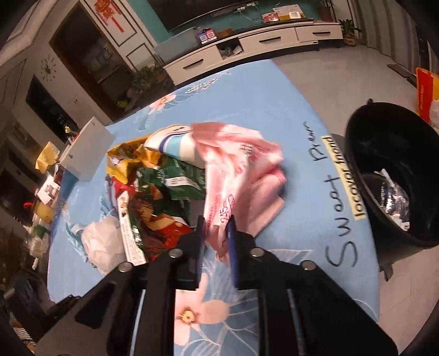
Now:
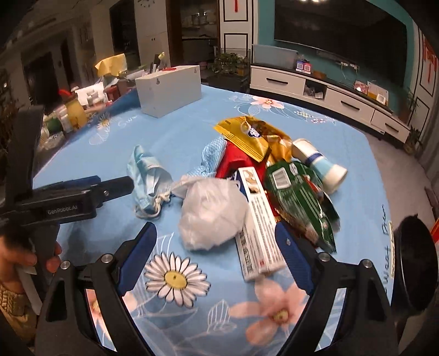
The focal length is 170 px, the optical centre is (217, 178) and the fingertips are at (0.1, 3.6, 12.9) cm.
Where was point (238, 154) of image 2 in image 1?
[118, 185]
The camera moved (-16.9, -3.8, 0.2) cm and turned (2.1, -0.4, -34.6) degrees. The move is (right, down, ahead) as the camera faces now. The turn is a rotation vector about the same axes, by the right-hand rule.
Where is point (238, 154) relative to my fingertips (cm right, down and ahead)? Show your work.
Same point in image 1: (118, 185)
Lens distortion: too large to triangulate
Depth ≈ 23.8 cm
Right of the camera = (x − centre x) × depth ÷ focal length = (238 − 217) × 23.8 ÷ 170 = 2.9 cm
Down from the camera = (y − centre y) × depth ÷ focal length = (154 − 178) × 23.8 ÷ 170 = -3.4 cm
From the fingertips = (right, down, depth) − fingertips = (2.9, -3.4, 23.8) − (0.1, 3.6, 12.9) = (2.8, -7.0, 10.9) cm
Would the fingertips close on that exact spot? no
